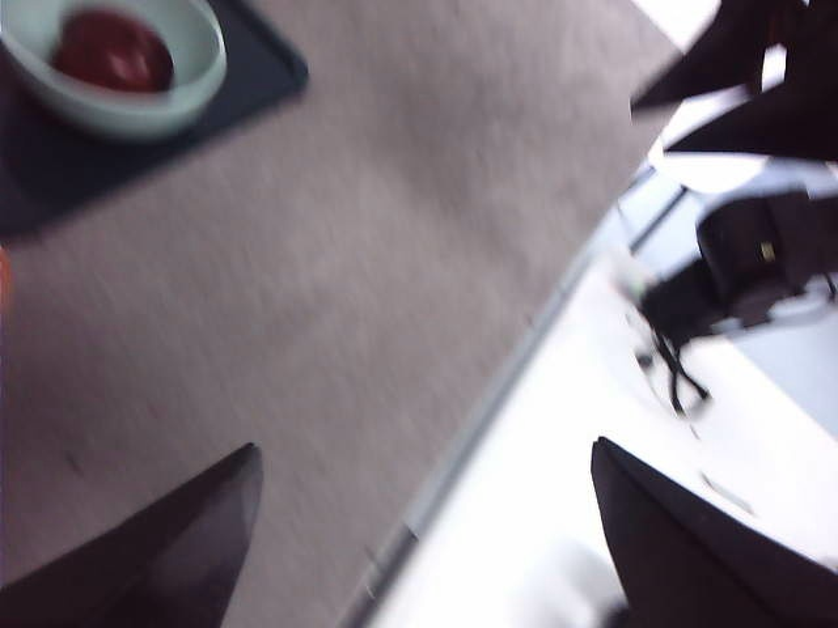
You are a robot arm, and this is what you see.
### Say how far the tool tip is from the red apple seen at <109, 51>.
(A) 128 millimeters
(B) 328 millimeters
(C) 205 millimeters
B

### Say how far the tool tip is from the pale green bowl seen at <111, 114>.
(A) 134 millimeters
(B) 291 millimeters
B

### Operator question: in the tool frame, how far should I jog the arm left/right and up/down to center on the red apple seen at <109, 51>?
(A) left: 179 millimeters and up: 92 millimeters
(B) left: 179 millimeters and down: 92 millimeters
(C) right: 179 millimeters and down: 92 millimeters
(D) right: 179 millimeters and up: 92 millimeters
A

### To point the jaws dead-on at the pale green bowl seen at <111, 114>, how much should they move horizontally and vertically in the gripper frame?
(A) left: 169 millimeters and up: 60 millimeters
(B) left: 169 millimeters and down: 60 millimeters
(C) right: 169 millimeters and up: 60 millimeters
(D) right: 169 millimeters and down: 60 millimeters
A

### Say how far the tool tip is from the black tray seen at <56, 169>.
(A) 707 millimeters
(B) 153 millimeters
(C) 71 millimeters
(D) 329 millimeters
D

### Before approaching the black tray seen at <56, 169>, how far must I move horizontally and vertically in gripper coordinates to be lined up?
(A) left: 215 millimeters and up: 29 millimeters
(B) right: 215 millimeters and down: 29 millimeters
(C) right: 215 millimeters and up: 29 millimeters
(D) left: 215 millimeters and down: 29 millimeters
A

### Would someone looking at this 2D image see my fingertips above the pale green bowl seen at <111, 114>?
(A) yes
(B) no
B

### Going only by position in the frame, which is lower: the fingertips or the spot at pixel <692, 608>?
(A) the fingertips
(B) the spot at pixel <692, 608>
B

